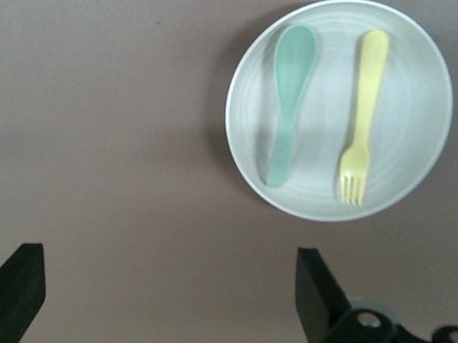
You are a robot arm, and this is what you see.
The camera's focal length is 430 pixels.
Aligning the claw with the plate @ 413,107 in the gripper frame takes 210 millimeters right and 44 millimeters up.
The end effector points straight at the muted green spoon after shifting 95 millimeters right and 96 millimeters up.
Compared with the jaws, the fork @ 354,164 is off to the right.
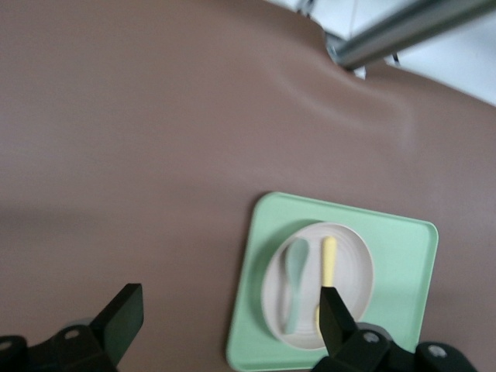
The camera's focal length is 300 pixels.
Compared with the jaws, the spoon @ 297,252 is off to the right.
